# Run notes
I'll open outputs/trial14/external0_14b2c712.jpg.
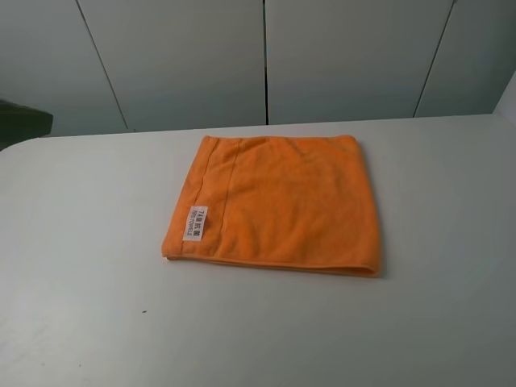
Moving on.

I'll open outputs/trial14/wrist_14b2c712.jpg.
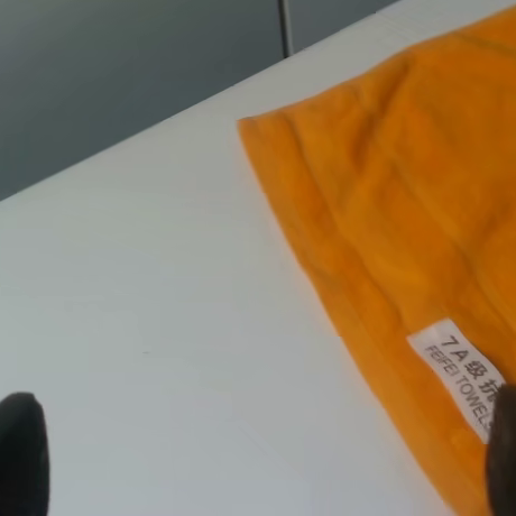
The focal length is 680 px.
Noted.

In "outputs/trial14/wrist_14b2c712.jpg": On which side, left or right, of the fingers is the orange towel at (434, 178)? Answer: Right
